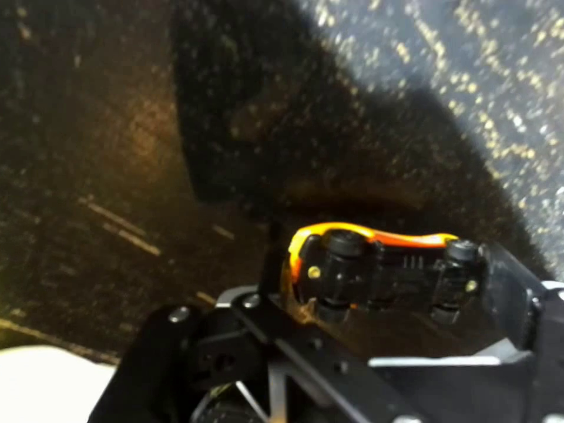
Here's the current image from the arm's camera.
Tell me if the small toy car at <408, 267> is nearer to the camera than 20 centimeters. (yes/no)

yes

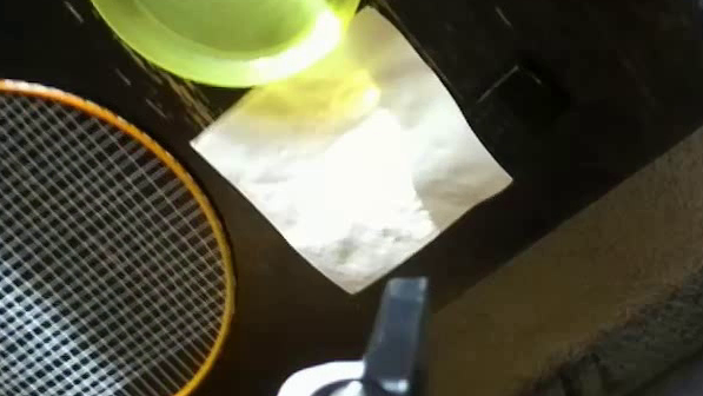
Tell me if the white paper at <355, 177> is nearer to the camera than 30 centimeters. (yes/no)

no

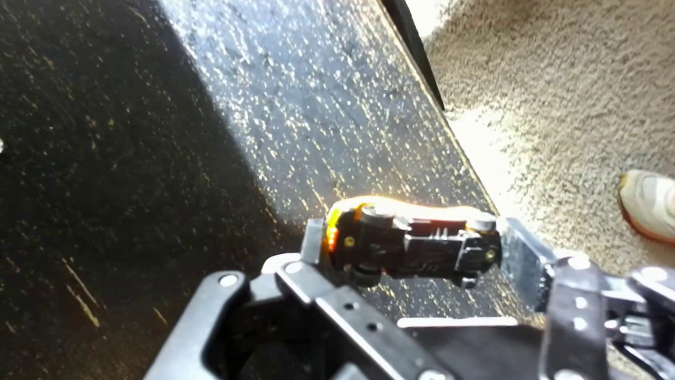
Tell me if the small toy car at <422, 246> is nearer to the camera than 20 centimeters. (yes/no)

yes

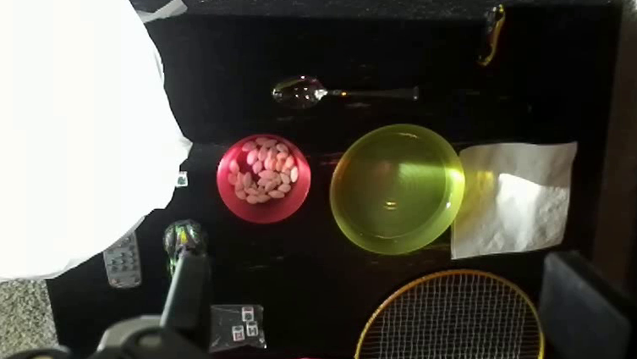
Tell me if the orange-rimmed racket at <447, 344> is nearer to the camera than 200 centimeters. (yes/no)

yes

